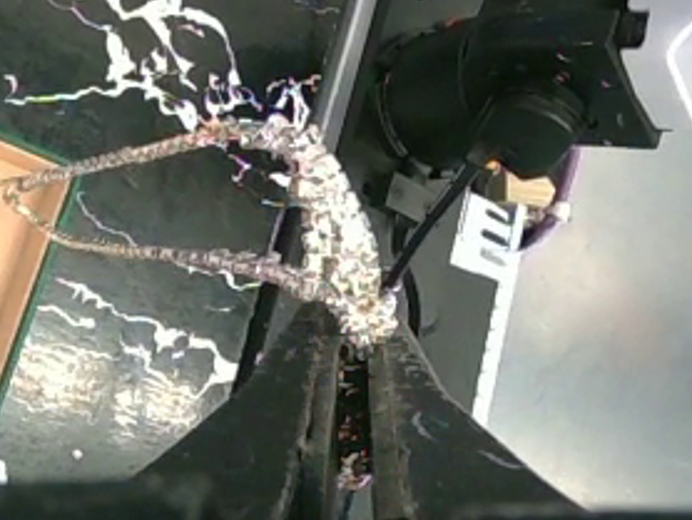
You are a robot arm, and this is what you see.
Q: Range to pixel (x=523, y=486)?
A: 8.0 cm.
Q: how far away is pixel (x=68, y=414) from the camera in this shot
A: 36.1 cm.
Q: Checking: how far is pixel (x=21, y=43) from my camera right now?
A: 35.7 cm.
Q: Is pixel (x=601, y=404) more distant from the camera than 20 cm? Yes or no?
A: Yes.
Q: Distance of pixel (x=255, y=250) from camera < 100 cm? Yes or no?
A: Yes.
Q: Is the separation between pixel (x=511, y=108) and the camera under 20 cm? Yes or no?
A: No.
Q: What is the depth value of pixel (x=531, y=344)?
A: 49.4 cm.
